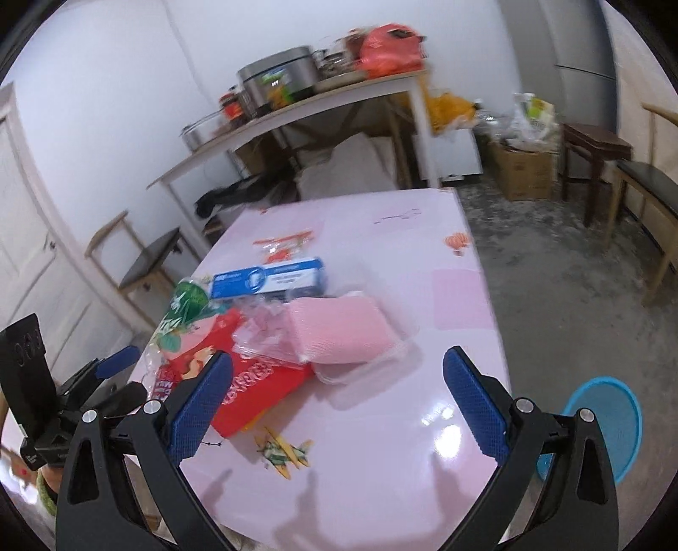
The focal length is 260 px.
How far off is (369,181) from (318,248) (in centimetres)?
94.5

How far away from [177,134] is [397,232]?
1.969 m

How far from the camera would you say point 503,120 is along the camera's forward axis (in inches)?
42.09

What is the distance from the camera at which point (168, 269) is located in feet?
4.923

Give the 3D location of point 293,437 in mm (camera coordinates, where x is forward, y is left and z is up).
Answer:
(221, 41, -155)

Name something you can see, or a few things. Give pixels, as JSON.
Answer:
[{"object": "blue bin", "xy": [606, 428]}]

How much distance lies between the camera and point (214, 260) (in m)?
0.587

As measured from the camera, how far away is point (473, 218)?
1.126 metres

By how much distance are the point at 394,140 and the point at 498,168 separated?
0.607m

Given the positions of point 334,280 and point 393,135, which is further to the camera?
point 393,135

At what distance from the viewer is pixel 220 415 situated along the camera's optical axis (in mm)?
200

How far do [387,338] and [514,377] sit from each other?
0.596 m

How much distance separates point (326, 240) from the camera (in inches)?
18.47

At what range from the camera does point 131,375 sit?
365mm

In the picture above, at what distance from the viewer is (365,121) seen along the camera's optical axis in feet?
4.740

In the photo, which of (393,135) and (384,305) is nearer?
(384,305)

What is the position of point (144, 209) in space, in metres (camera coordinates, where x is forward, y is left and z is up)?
(1.276, 1.201, 0.445)

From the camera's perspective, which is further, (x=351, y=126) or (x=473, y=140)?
(x=351, y=126)
